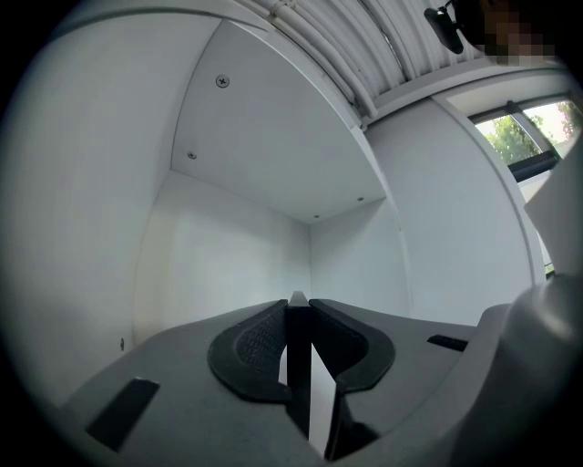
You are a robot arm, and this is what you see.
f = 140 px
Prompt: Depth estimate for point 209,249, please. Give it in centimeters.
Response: About 21.9 centimeters from the camera.

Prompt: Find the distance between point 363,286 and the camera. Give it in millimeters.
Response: The camera is 279 millimeters from point 363,286.

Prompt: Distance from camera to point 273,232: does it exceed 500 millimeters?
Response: no

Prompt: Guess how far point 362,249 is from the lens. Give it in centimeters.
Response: I'd say 30.3 centimeters.

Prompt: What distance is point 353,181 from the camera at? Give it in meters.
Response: 0.245 meters, roughly.

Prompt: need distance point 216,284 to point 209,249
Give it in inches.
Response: It comes to 2.4 inches.

